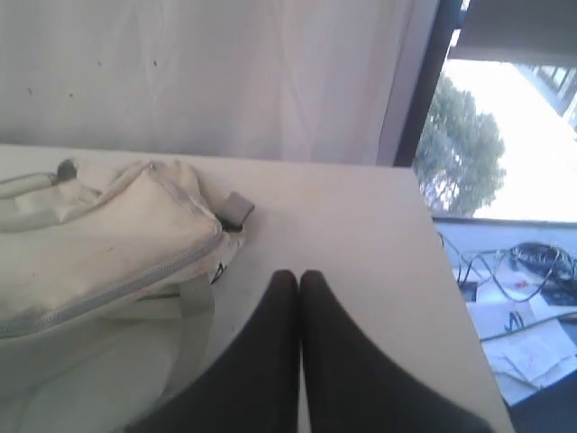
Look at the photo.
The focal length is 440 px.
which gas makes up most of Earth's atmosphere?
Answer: nitrogen
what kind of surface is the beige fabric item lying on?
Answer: It's lying on a plain, pale flat tabletop.
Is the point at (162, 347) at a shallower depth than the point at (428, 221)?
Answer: Yes.
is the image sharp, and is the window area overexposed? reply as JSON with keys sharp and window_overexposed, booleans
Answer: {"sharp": false, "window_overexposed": true}
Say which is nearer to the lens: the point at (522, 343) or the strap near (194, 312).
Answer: strap near (194, 312)
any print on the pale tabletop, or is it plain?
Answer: plain, no print
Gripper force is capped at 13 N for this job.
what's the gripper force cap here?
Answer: The gripper force is capped at 13 N.
